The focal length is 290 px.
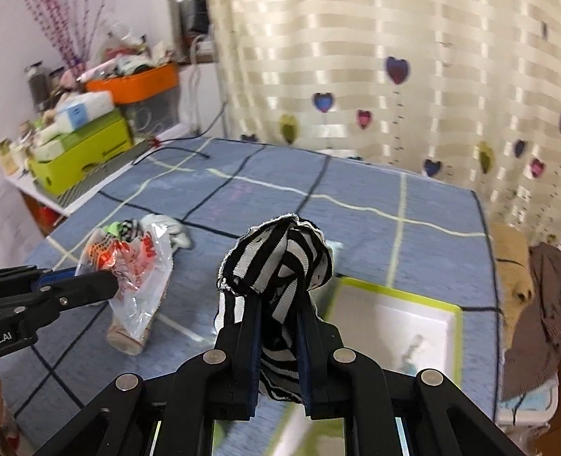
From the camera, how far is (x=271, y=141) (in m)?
0.694

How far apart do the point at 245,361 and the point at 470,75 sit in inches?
25.16

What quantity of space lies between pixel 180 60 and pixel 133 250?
0.767 m

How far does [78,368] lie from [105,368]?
0.044 metres

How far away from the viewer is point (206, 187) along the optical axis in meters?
0.535

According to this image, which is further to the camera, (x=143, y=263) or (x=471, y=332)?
(x=471, y=332)

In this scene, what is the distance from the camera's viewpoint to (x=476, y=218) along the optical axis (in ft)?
1.422

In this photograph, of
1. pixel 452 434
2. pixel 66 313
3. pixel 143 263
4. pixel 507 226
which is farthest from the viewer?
pixel 507 226

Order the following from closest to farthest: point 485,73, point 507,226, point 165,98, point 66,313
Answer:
point 66,313 < point 485,73 < point 507,226 < point 165,98

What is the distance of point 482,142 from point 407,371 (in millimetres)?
542

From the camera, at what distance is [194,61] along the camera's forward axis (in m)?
0.712

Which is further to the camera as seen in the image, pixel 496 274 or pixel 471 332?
pixel 496 274

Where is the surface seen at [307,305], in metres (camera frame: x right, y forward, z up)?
(0.010, 0.106, -0.030)

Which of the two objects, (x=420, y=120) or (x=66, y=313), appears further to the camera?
(x=420, y=120)

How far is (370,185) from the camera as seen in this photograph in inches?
20.81

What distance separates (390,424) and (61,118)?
0.798 meters

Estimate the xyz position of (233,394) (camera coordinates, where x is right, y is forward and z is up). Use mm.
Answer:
(-13, 68, -46)

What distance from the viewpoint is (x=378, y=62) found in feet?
1.725

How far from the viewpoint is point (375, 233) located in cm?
42.7

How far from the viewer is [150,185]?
1.812 ft

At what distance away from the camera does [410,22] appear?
16.42 inches

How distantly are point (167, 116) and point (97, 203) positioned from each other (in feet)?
1.423

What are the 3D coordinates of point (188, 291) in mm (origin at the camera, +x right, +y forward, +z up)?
(-120, 351, -83)
